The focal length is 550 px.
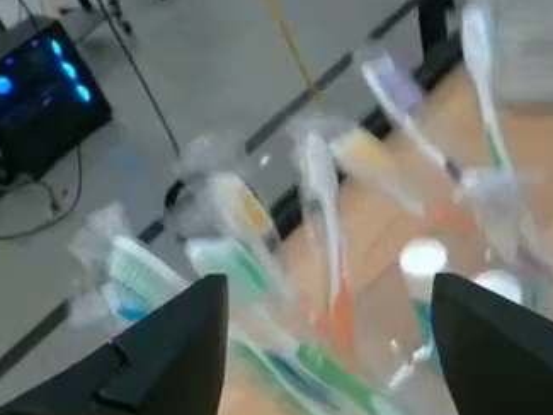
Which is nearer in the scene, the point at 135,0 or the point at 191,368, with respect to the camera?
the point at 191,368

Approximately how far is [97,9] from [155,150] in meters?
1.44

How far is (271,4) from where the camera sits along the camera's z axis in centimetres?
272.5

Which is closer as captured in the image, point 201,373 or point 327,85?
point 201,373

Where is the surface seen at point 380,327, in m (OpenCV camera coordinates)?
(0.065, 0.075, 0.348)

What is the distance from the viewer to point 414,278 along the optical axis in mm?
254

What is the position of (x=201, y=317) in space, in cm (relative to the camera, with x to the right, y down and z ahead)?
(-1.1, 1.7, 8.5)

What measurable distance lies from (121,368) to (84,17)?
10.939 ft

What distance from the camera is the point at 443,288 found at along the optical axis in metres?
0.10

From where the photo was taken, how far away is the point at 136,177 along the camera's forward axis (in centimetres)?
202.9

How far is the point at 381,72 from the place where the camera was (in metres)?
0.26

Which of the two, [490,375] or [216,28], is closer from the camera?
[490,375]

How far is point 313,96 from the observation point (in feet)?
6.69

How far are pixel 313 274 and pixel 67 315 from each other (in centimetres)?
143.0

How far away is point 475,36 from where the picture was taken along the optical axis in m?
0.24

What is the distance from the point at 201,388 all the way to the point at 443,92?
0.46m

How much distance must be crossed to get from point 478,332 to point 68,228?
6.574ft

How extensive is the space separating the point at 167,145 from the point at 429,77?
171.9 cm

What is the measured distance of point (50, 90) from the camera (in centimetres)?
220.3

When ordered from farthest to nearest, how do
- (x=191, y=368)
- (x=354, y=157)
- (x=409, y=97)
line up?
(x=409, y=97) > (x=354, y=157) > (x=191, y=368)

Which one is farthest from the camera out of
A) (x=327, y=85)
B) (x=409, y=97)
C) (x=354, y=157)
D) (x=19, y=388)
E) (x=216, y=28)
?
(x=216, y=28)

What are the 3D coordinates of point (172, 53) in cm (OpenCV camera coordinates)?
(-50.9, -75.5, 268.4)

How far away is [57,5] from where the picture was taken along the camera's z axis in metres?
3.14
